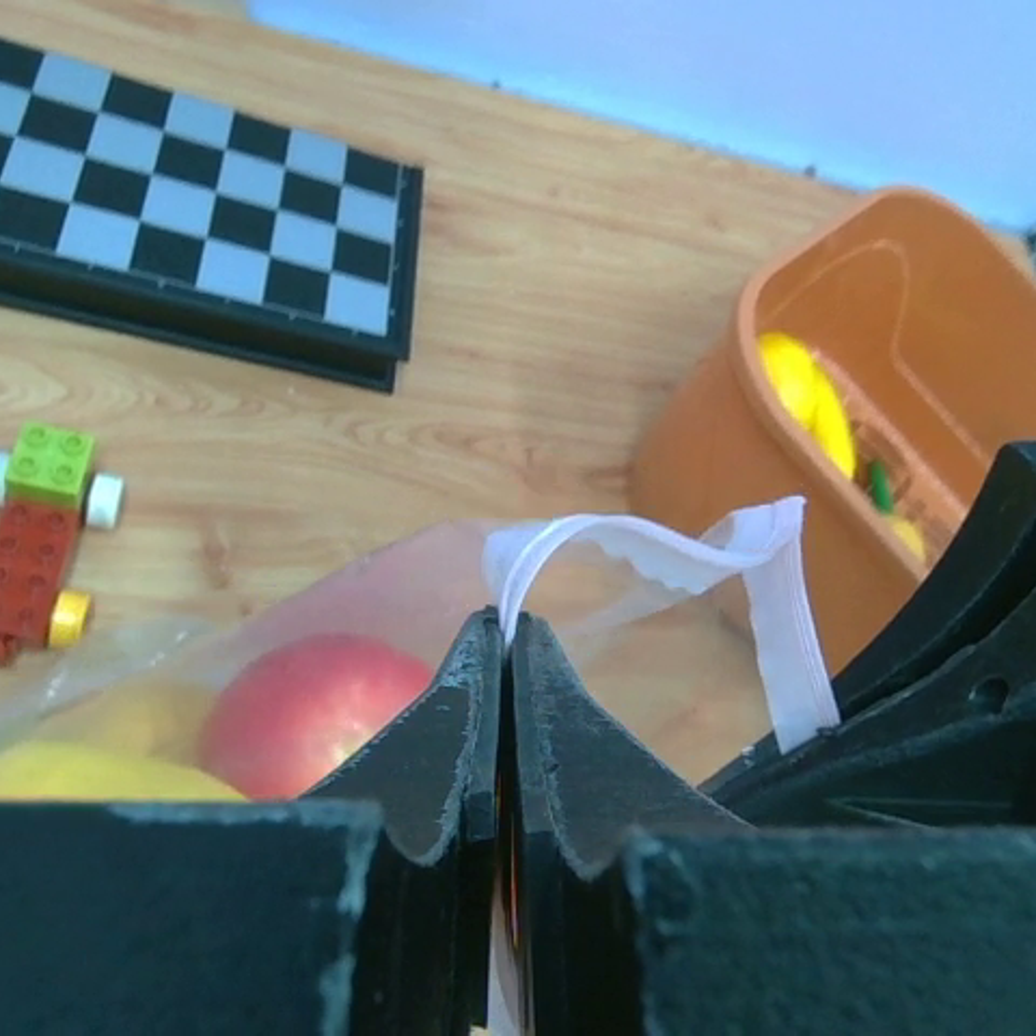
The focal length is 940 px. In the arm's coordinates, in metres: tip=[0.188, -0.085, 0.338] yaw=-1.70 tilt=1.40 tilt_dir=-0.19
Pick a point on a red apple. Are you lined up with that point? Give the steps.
Red apple: pixel (326, 689)
Spot straight below the gripper: (252, 888)
Error right in the image ~ -0.013 m (as if seen from straight overhead; perspective puts the point's pixel right of the landing spot)
Error up in the image ~ 0.021 m
Image right, in the arm's axes = (cos(yaw), sin(yaw)) = (cos(-1.70), sin(-1.70)) = (-0.129, -0.992)
Image up, in the arm's axes = (-sin(yaw), cos(yaw)) = (0.992, -0.129)
Move = error right * image right + error up * image up = -0.013 * (-0.129, -0.992) + 0.021 * (0.992, -0.129) = (0.023, 0.010) m
Target = tip + move = (0.188, -0.085) + (0.023, 0.010) = (0.211, -0.075) m
Length of the move = sqrt(0.023**2 + 0.010**2) = 0.025 m
Lined up (within 0.02 m)? 0.025 >= 0.02, so no
